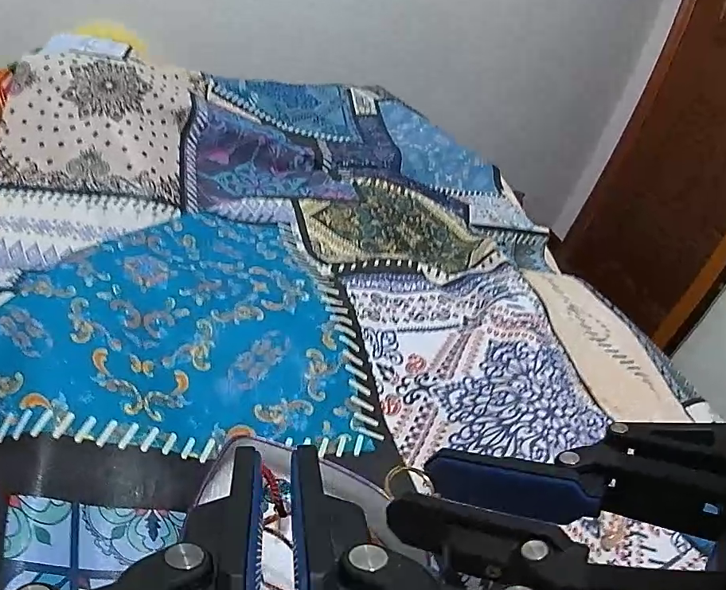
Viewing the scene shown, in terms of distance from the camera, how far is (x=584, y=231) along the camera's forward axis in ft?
7.178

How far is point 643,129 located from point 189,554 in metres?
2.369

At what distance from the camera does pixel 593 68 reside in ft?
5.865

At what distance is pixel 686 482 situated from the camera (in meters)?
0.116

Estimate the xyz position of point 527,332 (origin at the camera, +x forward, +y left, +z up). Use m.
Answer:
(0.319, -0.112, -0.023)

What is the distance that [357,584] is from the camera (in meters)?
0.069

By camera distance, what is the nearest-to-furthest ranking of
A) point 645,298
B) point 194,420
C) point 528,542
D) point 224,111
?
point 528,542
point 194,420
point 224,111
point 645,298

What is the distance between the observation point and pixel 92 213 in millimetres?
425

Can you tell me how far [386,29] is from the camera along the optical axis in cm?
140.7

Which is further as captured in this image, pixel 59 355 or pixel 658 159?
pixel 658 159

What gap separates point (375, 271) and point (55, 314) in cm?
22.9

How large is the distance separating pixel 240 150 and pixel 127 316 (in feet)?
1.326

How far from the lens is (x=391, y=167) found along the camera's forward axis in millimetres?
717

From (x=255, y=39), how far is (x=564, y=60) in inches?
48.42

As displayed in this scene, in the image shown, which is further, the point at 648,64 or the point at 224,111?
the point at 648,64

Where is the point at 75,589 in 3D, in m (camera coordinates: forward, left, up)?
(0.136, 0.105, -0.111)

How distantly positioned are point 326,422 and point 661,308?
1.951m

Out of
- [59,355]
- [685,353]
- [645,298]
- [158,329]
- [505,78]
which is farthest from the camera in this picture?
[645,298]

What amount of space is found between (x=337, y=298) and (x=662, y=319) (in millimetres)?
1889

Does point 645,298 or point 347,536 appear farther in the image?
point 645,298

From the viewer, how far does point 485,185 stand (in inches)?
31.42

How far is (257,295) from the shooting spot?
306 mm

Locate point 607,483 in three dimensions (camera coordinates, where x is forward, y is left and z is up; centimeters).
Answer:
(13.3, -8.0, -5.6)
